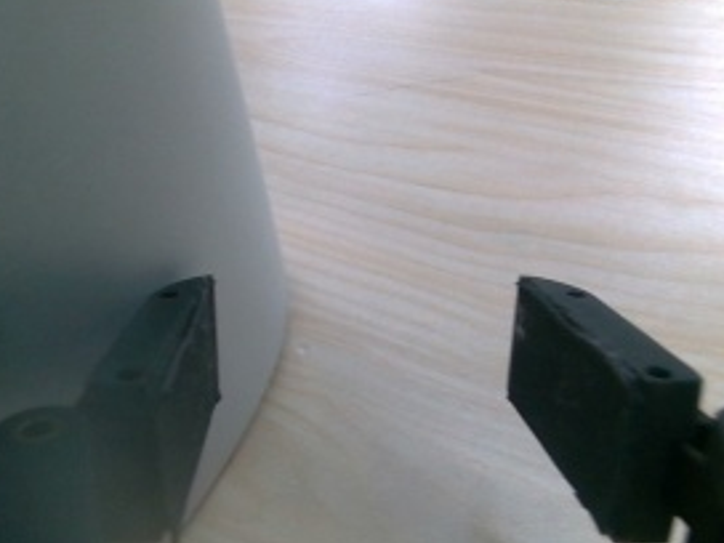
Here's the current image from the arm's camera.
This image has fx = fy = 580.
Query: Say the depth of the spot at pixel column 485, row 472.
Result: Somewhere near 15.0 centimetres.
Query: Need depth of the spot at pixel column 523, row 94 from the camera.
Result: I'd say 23.4 centimetres.
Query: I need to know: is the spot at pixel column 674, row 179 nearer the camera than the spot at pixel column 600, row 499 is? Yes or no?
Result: no
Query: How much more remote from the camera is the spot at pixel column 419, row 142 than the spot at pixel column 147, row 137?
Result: Around 13.5 centimetres deeper.
